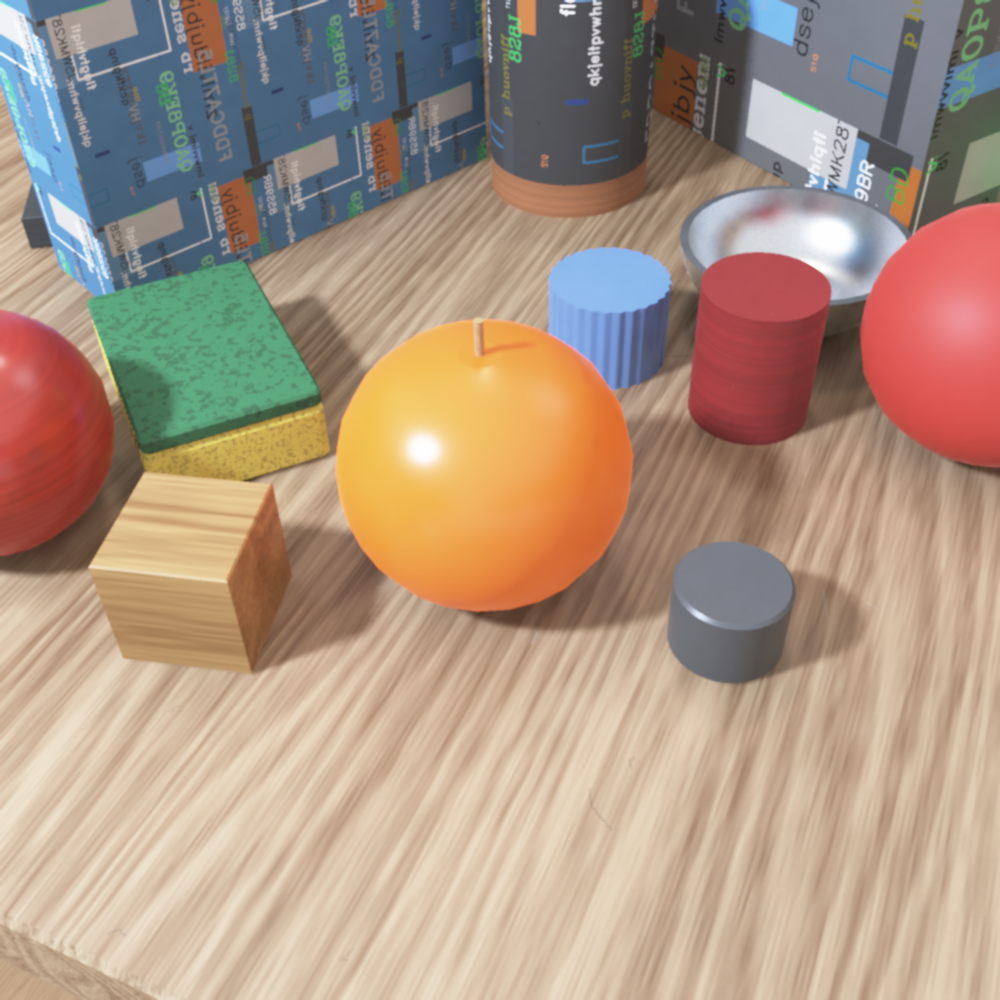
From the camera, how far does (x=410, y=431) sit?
282mm

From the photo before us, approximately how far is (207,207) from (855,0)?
0.259m

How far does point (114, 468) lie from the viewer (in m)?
0.377

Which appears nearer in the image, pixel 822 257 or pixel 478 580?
pixel 478 580

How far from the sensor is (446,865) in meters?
0.270

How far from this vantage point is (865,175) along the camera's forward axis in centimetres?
46.8

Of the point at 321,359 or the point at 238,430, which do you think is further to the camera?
the point at 321,359

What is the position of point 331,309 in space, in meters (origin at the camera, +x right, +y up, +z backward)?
(-0.065, 0.073, -0.442)

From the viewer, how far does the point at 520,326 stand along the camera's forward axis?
0.309 meters

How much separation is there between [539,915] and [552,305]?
0.209m

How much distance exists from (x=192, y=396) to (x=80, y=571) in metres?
0.063

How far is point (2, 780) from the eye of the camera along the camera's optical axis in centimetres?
29.0

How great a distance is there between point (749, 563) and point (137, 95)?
26.5 cm

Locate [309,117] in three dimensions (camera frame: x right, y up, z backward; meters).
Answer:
(-0.075, 0.150, -0.453)

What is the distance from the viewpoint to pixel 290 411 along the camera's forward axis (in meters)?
0.359

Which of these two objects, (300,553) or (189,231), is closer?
(300,553)

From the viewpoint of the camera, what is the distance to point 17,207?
1.664 ft
